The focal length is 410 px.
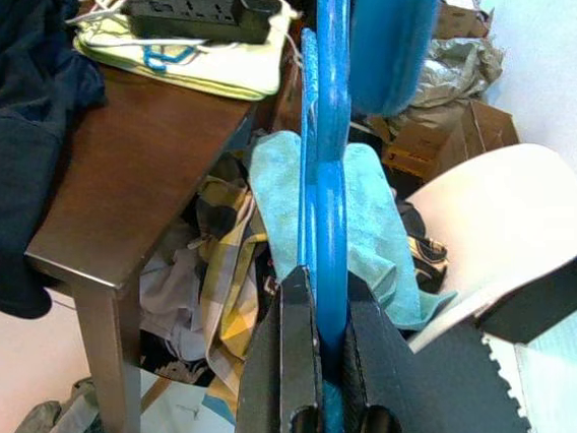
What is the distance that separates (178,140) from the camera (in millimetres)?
446

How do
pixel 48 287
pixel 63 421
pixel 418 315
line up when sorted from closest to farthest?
pixel 48 287 < pixel 418 315 < pixel 63 421

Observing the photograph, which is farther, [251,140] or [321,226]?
[251,140]

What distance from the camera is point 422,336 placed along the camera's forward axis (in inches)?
17.31

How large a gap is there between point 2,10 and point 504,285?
1.701 feet

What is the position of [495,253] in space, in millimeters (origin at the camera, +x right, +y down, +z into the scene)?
(232, 42, 465)

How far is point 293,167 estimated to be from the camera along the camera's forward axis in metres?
0.52

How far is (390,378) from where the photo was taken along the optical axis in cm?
7.0

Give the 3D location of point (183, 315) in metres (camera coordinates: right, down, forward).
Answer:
(-0.142, 0.134, 0.554)

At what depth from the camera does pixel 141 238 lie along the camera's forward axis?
34.3cm

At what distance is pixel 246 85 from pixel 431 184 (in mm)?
346

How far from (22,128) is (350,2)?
13.35 inches

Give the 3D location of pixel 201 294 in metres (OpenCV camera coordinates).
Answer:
(-0.103, 0.092, 0.485)

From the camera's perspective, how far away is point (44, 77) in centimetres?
37.6

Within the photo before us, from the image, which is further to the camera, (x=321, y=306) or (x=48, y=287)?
(x=48, y=287)

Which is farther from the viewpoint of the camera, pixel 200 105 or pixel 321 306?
pixel 200 105

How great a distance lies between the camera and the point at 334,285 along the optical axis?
7.7 centimetres

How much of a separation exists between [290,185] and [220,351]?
0.719 feet

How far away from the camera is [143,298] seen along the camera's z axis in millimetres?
557

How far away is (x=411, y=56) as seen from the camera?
7.7cm

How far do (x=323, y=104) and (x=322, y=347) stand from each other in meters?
0.05

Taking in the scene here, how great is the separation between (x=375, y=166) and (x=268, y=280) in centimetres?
23.1

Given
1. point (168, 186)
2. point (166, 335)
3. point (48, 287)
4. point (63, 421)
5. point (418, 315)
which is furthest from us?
point (63, 421)
